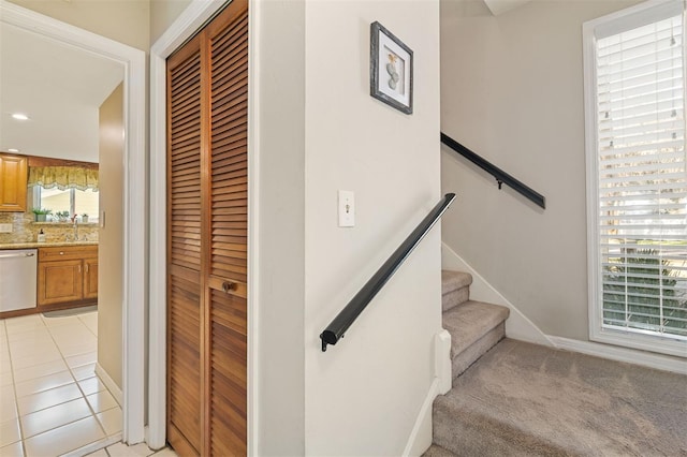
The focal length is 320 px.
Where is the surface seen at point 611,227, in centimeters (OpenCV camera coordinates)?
(155, 0, 184)

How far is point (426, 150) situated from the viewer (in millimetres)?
1386

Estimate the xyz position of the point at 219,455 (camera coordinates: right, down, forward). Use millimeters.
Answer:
(-518, 949, 1330)

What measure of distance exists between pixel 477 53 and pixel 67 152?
5.59 metres

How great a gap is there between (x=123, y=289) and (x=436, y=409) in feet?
5.64

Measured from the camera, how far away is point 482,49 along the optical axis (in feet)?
7.68

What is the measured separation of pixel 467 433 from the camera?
1.30 meters

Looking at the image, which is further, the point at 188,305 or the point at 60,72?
the point at 60,72

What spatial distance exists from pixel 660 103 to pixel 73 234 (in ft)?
23.7

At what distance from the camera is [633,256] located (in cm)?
178

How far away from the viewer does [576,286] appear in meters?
1.96

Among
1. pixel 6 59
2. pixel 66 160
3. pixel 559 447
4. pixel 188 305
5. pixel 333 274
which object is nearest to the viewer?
pixel 333 274

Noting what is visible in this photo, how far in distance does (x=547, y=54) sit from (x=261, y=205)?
2.17m

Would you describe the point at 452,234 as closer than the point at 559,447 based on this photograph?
No

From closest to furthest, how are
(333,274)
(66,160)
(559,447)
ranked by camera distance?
1. (333,274)
2. (559,447)
3. (66,160)

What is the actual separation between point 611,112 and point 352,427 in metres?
2.18

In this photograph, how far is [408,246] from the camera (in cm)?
112

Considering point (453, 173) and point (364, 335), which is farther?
point (453, 173)

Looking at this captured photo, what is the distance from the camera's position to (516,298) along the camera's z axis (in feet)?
7.13

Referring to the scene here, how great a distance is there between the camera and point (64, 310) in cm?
459

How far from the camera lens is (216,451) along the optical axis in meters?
1.35

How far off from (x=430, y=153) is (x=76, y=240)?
623cm

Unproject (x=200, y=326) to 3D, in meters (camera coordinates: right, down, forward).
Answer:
(-0.65, 0.45, 1.45)
